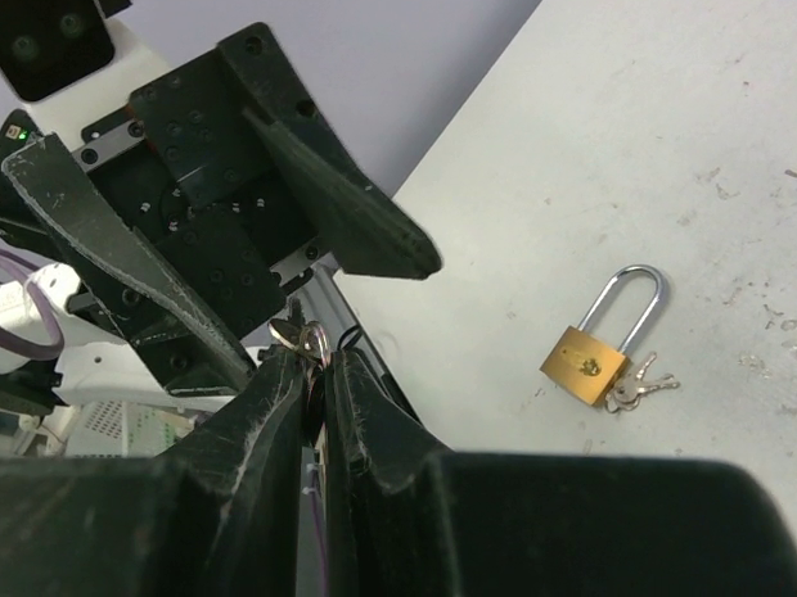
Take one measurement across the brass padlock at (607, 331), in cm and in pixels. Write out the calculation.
True size ≈ 11.7 cm
Opposite edges: (568, 389), (651, 267)
Size in the image = √((651 - 568)² + (389 - 267)²) = 148 px
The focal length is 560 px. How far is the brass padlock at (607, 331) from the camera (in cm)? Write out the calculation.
Distance from the camera = focal length · true size / size in the image = 560 · 11.7 / 148 = 44.3 cm
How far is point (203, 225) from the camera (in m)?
0.216
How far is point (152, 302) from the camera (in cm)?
20.1
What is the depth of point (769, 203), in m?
0.390
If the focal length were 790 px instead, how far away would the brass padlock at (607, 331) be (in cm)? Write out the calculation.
Distance from the camera = focal length · true size / size in the image = 790 · 11.7 / 148 = 62.5 cm
